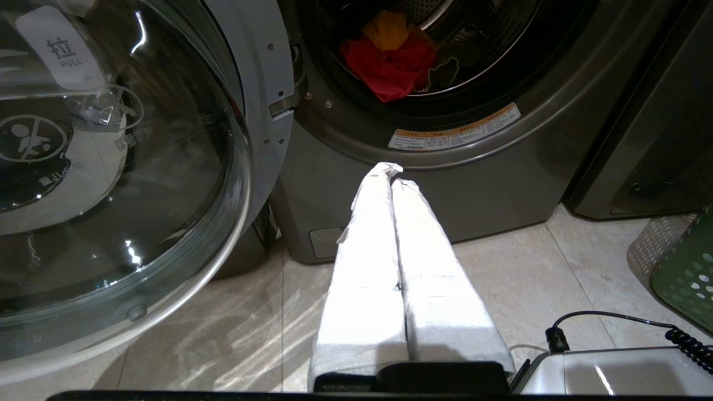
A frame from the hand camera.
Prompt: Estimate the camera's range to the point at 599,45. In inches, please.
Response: That's 21.9 inches.

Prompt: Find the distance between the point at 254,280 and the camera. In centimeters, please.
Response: Somewhere near 83.9 centimeters.

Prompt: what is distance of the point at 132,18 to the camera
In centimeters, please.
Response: I'd estimate 31.3 centimeters.

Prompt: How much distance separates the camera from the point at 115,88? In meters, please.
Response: I'd estimate 0.345 meters.

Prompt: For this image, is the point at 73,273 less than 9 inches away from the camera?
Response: no

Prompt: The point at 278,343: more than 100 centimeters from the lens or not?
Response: no

